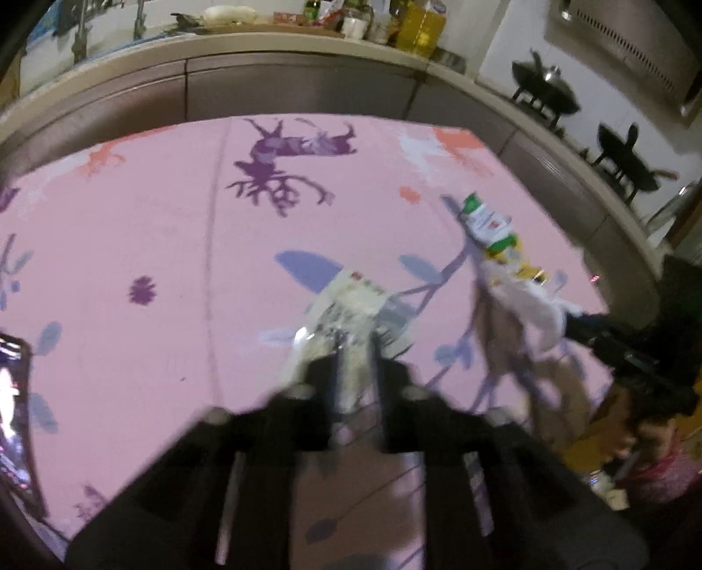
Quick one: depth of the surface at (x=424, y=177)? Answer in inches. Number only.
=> 13.8
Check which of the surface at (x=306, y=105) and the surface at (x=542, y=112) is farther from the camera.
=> surface at (x=542, y=112)
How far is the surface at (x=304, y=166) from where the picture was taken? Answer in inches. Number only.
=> 11.5
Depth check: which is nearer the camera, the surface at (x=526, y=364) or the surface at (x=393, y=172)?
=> surface at (x=526, y=364)
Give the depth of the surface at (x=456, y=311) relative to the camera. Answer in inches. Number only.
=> 9.1
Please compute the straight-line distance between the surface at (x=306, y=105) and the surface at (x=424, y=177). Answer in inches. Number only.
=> 17.7
